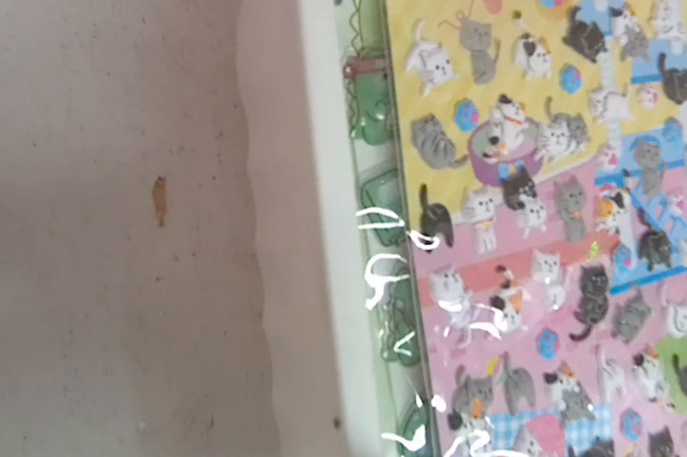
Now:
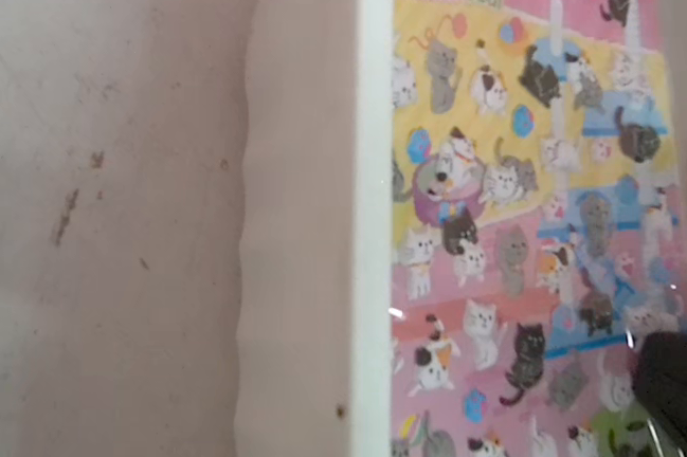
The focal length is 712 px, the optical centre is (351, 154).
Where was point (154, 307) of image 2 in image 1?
out of view
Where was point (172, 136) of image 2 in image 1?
out of view
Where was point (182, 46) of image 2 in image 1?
out of view
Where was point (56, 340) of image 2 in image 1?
out of view
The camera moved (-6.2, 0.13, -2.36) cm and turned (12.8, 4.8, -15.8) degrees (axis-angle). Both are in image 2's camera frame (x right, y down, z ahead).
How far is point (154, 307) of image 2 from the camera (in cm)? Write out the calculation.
Same point in image 1: out of view, so can't triangulate
Estimated depth: about 13.6 cm
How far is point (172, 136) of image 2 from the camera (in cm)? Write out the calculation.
Same point in image 1: out of view, so can't triangulate
Estimated depth: about 14.2 cm
